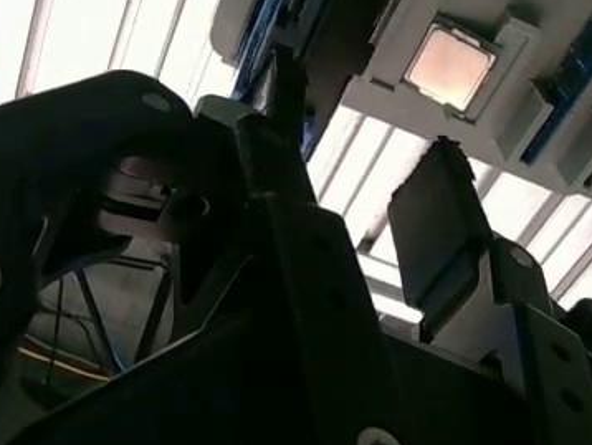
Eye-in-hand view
How far apart are the surface at <70, 331> and the surface at <139, 110> in real space, point to point? Reply in plain English.
I'd say 152.6 cm.
Which sits in front relative to the camera, the surface at <10, 382> or the surface at <242, 232>? Reply in plain English.
The surface at <10, 382>, by the look of it.
how far away is the surface at <432, 230> from the camera in this shot
Reply in plain English.
Roughly 13.5 cm.
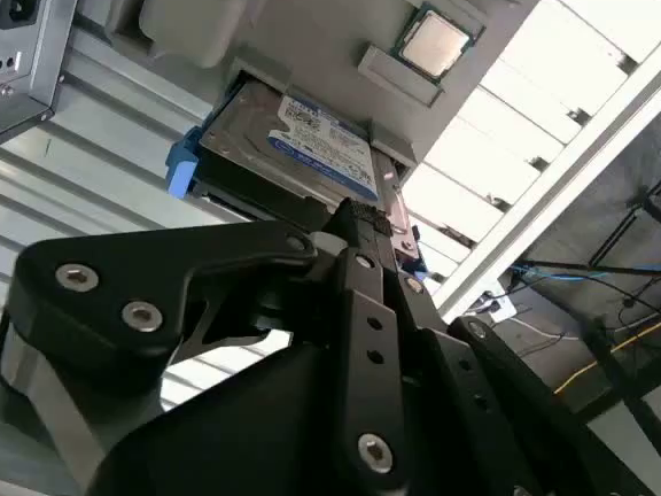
How far apart are the surface at <653, 285> and the small square silver processor chip near <434, 41> in real space, point to point? Reply in plain English.
I'd say 137.5 cm.
Which sits in front relative to the camera, the small square silver processor chip near <434, 41> or the surface at <308, 260>? Reply in plain English.
The surface at <308, 260>, by the look of it.
how far away is the surface at <653, 285> from the camera in this shot
Reply in plain English.
Roughly 131.1 cm.
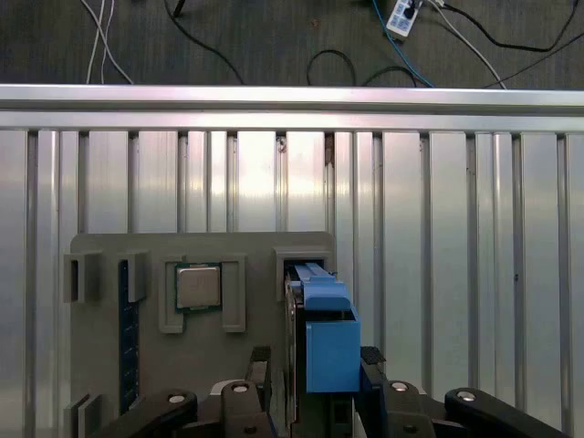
How far apart are the disk near <328, 318> and the stand near <200, 364> in real space, point to point? Reply in plain English.
I'd say 18.0 cm.
Which sits in front relative to the camera, the processor chip near <196, 288> or the disk near <328, 318>? Reply in plain English.
The disk, by the look of it.
how far away is the stand near <200, 364> from the camera in this shot
Reply in plain English.
Roughly 28.1 cm.
